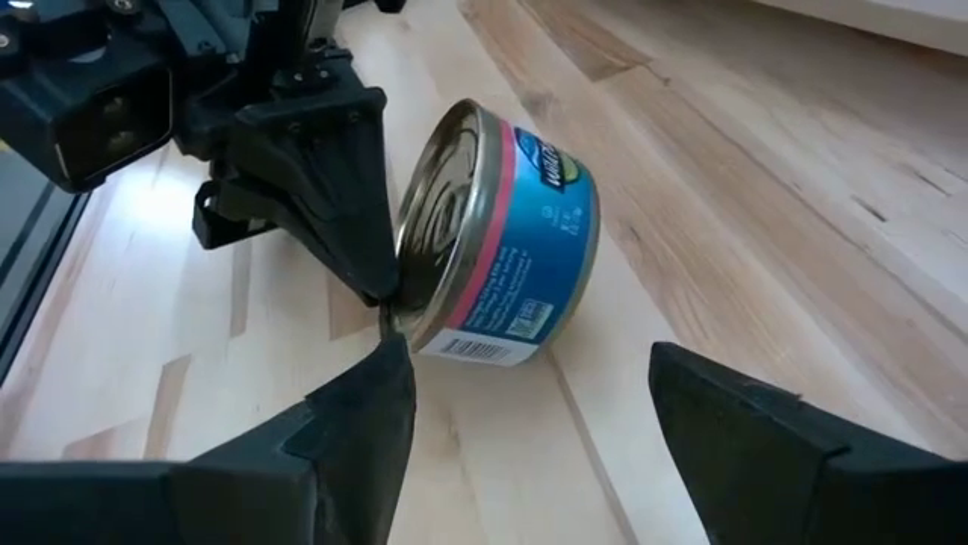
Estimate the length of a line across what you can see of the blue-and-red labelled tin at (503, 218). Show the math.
Real size ~ 7.1 cm
Edges: (449, 357), (535, 137)
Size in the image = sqrt((535 - 449)**2 + (357 - 137)**2) = 236 px
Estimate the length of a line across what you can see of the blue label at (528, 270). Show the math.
Real size ~ 5.8 cm
Edges: (510, 339), (561, 153)
Size in the image = sqrt((561 - 510)**2 + (339 - 153)**2) = 193 px
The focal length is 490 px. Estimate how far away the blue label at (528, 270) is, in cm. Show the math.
Distance from the camera = focal length * real size / size in the image = 490 * 5.8 / 193 = 14.7 cm
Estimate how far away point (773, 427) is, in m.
0.067
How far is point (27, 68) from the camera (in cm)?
14.2
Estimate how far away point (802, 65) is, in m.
0.256
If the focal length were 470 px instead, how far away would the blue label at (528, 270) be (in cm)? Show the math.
Distance from the camera = focal length * real size / size in the image = 470 * 5.8 / 193 = 14.1 cm
